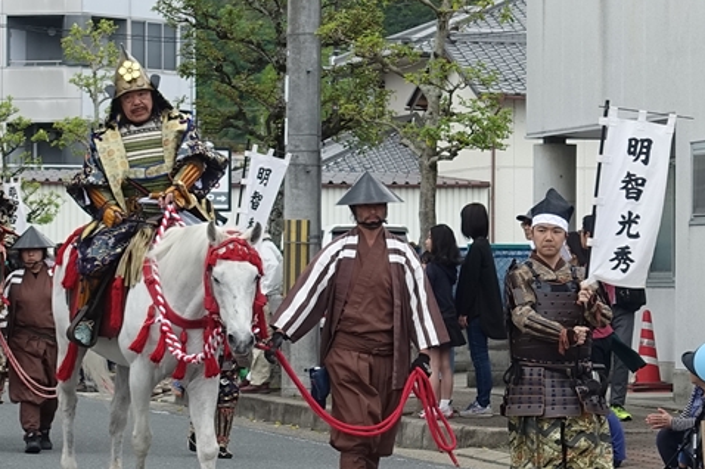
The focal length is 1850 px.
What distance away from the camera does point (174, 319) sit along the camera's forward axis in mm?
11052

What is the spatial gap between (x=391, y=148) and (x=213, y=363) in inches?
1516

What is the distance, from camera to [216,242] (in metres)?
10.7

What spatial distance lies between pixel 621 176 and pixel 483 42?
106 ft

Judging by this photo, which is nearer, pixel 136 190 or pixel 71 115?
pixel 136 190

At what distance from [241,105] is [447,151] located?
727 centimetres

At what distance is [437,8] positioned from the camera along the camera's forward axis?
23999mm

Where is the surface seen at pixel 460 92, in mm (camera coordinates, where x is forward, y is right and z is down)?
(43447, 2545, -3340)

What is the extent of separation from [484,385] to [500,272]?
748 cm

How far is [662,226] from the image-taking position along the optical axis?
22.7m

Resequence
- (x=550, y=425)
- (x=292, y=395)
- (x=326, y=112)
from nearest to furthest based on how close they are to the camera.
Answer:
(x=550, y=425) < (x=292, y=395) < (x=326, y=112)

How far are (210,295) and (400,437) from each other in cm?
686

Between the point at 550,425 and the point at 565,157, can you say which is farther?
the point at 565,157

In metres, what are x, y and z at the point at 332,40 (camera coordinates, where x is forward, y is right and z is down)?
(24.24, -0.26, -2.54)

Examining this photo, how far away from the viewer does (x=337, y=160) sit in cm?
4805

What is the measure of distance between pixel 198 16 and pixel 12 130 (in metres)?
18.0

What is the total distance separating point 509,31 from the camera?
45.6m

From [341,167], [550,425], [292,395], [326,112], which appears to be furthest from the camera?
[341,167]

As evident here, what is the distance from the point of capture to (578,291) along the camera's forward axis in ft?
34.4

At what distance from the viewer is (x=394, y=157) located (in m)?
49.0

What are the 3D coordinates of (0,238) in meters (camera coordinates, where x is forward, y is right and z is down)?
(17.16, -3.26, 0.03)

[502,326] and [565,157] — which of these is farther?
[565,157]

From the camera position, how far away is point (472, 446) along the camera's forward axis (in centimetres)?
1635
